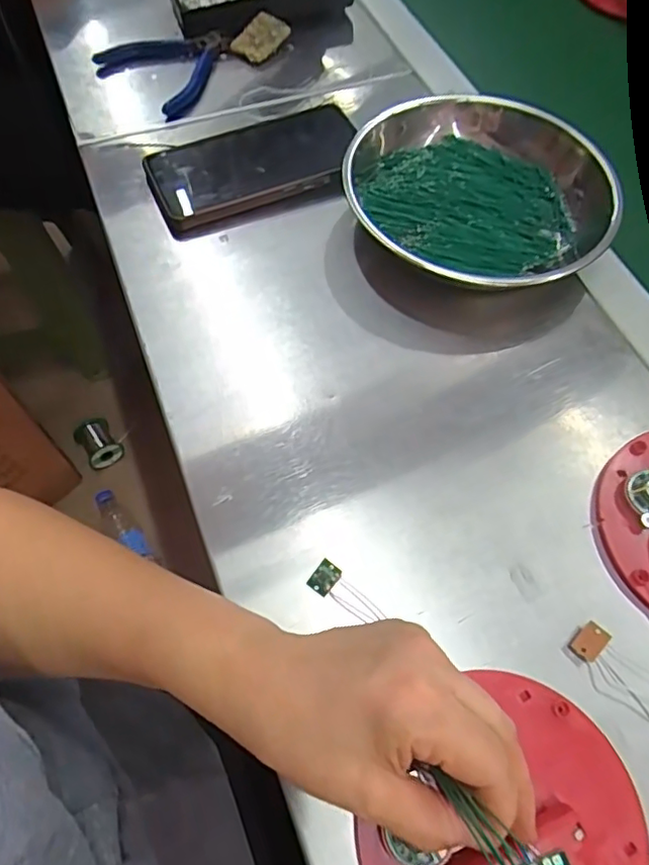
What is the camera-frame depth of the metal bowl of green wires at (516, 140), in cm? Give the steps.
Opposite edges: (344, 192), (621, 192)
Actual size across the view ≈ 19.9 cm
Apparent size = 621 − 344 = 277 px
Focal length ≈ 580 px
Depth = focal length × actual size / apparent size = 580 × 19.9 / 277 = 41.7 cm
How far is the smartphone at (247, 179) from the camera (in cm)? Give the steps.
Opposite edges: (152, 195), (354, 132)
Actual size across the view ≈ 16.2 cm
Apparent size = √((354 − 152)² + (195 − 132)²) = 212 px
Depth = focal length × actual size / apparent size = 580 × 16.2 / 212 = 44.3 cm
